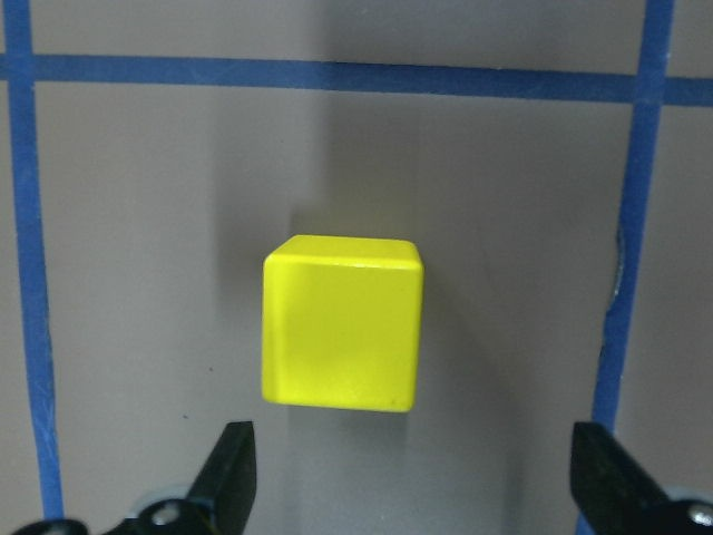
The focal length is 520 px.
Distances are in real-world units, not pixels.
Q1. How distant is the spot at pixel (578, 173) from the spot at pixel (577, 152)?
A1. ~0.8 centimetres

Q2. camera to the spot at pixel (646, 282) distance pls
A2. ~20.7 centimetres

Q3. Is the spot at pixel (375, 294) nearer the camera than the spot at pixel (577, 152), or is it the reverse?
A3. the spot at pixel (375, 294)

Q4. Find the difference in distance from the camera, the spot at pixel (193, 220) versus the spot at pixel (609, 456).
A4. ~9.1 centimetres

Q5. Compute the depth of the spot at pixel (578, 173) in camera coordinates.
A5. ~19.9 centimetres

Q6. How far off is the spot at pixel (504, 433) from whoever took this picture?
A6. ~22.4 centimetres

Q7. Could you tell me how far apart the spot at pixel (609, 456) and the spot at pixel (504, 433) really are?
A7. ~10.8 centimetres

